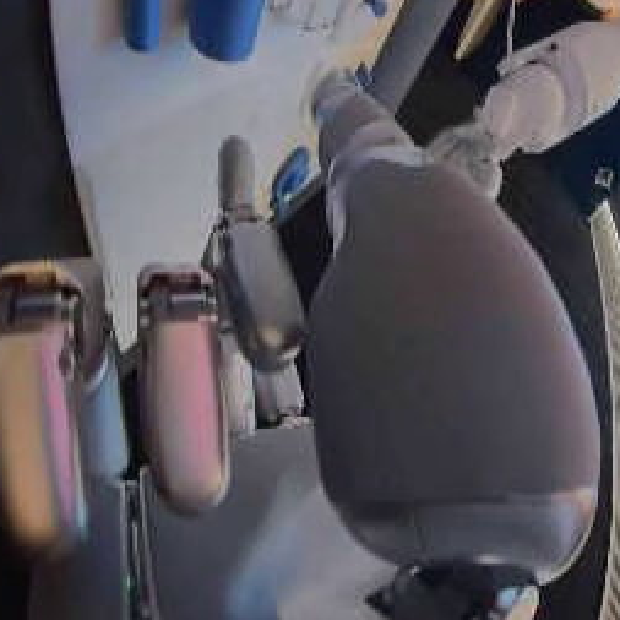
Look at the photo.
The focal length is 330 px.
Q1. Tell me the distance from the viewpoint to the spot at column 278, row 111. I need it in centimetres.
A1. 26.2 centimetres

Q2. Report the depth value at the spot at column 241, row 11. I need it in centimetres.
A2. 10.9 centimetres

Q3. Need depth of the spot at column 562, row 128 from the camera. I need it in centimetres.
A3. 31.5 centimetres

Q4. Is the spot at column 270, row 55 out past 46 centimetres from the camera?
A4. No

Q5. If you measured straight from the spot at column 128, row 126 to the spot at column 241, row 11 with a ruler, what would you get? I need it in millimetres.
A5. 74 millimetres

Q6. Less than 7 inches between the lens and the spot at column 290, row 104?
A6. No

